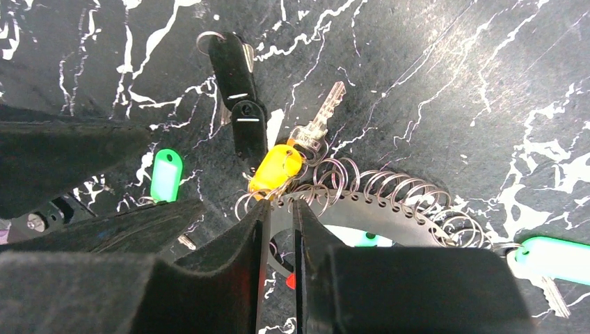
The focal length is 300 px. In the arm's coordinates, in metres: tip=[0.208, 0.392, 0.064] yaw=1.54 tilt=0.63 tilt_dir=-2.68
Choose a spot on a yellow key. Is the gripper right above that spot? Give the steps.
Yellow key: pixel (281, 163)
Going straight down, the gripper lands at: (306, 175)
Gap right in the picture ≈ -0.013 m
Gap up in the picture ≈ 0.008 m
Picture right, in the arm's axes = (cos(yaw), sin(yaw)) = (cos(1.54), sin(1.54)) = (0.031, 1.000)
Picture up, in the arm's axes = (-sin(yaw), cos(yaw)) = (-1.000, 0.031)
Move = gap right × picture right + gap up × picture up = -0.013 × (0.031, 1.000) + 0.008 × (-1.000, 0.031) = (-0.008, -0.013) m
New position = tip + move = (0.208, 0.392) + (-0.008, -0.013) = (0.200, 0.379) m
Distance to move = √((-0.008)² + (-0.013)²) = 0.015 m
Lined up (within 0.02 m)? 0.015 < 0.02, so yes
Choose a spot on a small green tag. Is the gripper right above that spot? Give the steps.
Small green tag: pixel (166, 173)
Going straight down, the gripper lands at: (306, 175)
Gap right in the picture ≈ -0.107 m
Gap up in the picture ≈ -0.010 m
Picture right, in the arm's axes = (cos(yaw), sin(yaw)) = (cos(1.54), sin(1.54)) = (0.031, 1.000)
Picture up, in the arm's axes = (-sin(yaw), cos(yaw)) = (-1.000, 0.031)
Move = gap right × picture right + gap up × picture up = -0.107 × (0.031, 1.000) + (-0.010) × (-1.000, 0.031) = (0.007, -0.107) m
New position = tip + move = (0.208, 0.392) + (0.007, -0.107) = (0.215, 0.285) m
Distance to move = √(0.007² + (-0.107)²) = 0.107 m
Lined up (within 0.02 m)? 0.107 ≥ 0.02, so no
